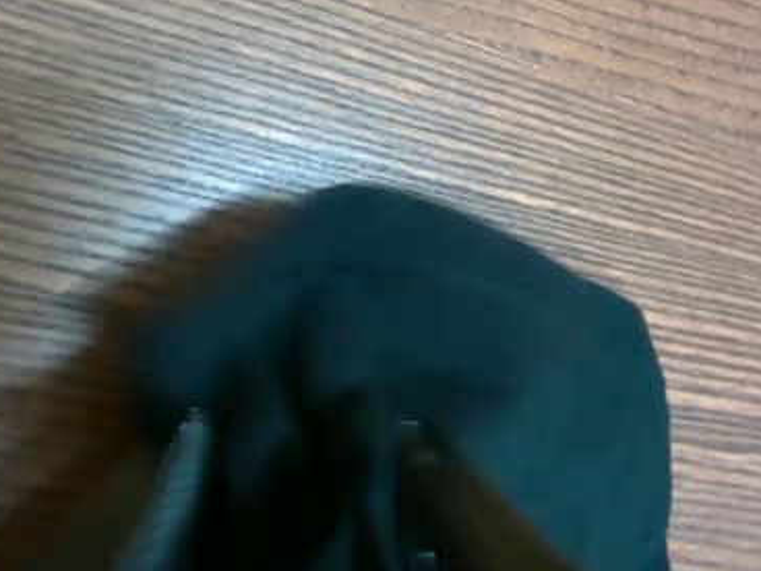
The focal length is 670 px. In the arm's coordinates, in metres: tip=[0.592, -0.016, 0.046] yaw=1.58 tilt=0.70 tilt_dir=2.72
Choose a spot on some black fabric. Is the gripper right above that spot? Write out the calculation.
Black fabric: pixel (391, 315)
Going straight down, the gripper lands at: (237, 409)
Error right in the picture ≈ 0.034 m
Error up in the picture ≈ 0.018 m
Picture right, in the arm's axes = (cos(yaw), sin(yaw)) = (cos(1.58), sin(1.58)) = (-0.009, 1.000)
Picture up, in the arm's axes = (-sin(yaw), cos(yaw)) = (-1.000, -0.009)
Move = error right × picture right + error up × picture up = 0.034 × (-0.009, 1.000) + 0.018 × (-1.000, -0.009) = (-0.018, 0.034) m
Goal = tip + move = (0.592, -0.016) + (-0.018, 0.034) = (0.574, 0.018) m
Length of the move = √((-0.018)² + 0.034²) = 0.038 m
Lined up (within 0.02 m)? 0.038 ≥ 0.02, so no
